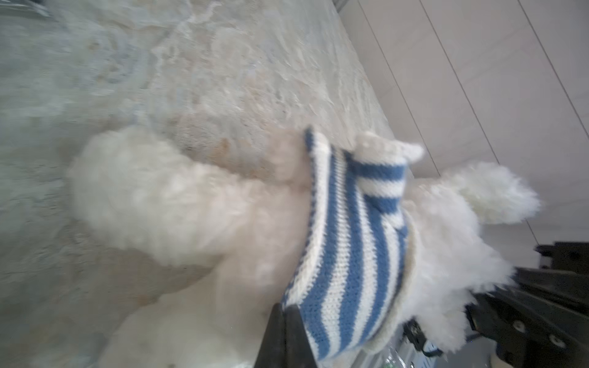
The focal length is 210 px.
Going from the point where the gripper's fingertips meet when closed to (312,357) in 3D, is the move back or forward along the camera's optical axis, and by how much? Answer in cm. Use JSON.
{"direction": "back", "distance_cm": 3.1}

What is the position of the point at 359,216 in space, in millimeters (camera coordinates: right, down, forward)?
(41, 11, 112)

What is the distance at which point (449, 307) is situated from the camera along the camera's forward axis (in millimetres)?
157

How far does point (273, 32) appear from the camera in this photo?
398 millimetres

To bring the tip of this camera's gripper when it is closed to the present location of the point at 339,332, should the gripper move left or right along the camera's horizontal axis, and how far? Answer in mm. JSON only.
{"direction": "right", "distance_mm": 29}

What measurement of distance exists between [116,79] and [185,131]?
0.08 m

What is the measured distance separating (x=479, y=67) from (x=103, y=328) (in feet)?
2.64

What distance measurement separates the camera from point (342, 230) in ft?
0.35

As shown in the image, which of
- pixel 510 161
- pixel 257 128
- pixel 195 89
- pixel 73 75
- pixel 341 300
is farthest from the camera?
pixel 510 161

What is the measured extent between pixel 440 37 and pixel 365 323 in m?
0.71

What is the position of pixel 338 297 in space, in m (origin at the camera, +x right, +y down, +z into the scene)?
(0.027, 0.046, 0.101)

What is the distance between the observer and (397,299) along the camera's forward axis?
0.12 meters

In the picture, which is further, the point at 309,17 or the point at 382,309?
the point at 309,17

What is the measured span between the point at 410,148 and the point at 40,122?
10.85 inches

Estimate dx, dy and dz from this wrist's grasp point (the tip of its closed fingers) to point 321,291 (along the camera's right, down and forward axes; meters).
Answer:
(0.018, -0.009, 0.002)

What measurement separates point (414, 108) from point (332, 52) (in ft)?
0.98

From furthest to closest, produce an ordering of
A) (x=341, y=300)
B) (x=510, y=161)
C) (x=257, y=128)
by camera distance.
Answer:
(x=510, y=161) → (x=257, y=128) → (x=341, y=300)

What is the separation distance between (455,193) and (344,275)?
11.2 centimetres

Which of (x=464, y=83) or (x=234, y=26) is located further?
(x=464, y=83)

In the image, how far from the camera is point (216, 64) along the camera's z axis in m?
0.29

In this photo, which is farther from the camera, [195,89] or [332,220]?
[195,89]

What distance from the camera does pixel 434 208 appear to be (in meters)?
0.14

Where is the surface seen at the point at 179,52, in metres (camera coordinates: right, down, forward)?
(-0.133, -0.171, 0.262)

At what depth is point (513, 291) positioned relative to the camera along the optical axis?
0.437 ft

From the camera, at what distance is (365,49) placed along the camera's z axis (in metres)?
0.66

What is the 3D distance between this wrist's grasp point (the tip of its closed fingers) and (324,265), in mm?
28

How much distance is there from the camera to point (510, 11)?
0.45m
